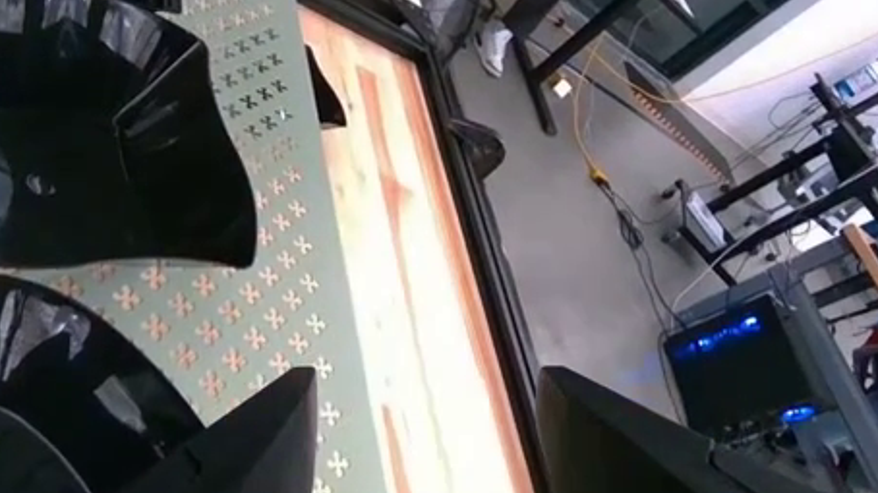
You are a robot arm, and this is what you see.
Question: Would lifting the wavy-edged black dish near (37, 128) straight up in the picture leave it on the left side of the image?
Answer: Yes.

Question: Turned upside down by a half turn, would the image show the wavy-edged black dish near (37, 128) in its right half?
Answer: Yes.

